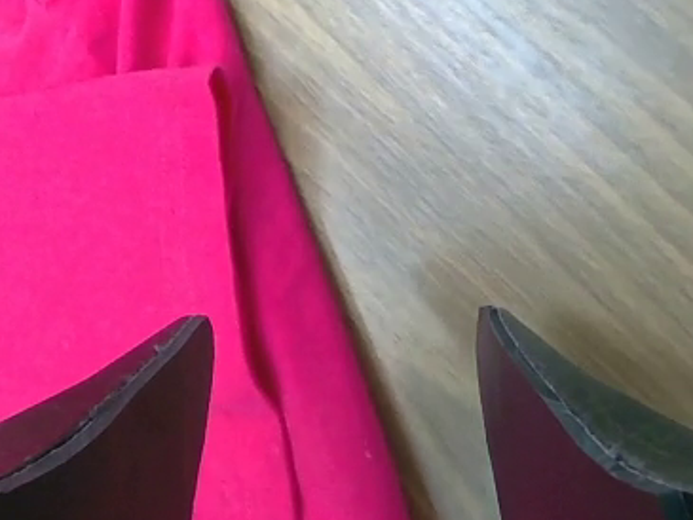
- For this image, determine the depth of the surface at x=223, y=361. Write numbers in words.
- Eight inches.
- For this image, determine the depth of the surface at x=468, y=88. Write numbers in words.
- Seven inches.
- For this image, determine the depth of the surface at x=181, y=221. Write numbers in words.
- Eight inches.
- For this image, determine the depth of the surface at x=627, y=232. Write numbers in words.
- Six inches.
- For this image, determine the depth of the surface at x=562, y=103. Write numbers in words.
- Seven inches.
